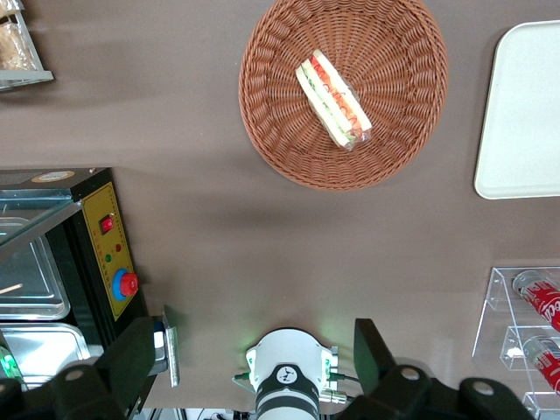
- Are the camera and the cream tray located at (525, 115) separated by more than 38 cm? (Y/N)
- Y
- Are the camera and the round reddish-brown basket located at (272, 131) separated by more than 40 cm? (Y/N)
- Y
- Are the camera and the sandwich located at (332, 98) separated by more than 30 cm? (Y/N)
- Y
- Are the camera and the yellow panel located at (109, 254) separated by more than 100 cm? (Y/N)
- N
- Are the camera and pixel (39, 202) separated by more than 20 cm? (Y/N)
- Y
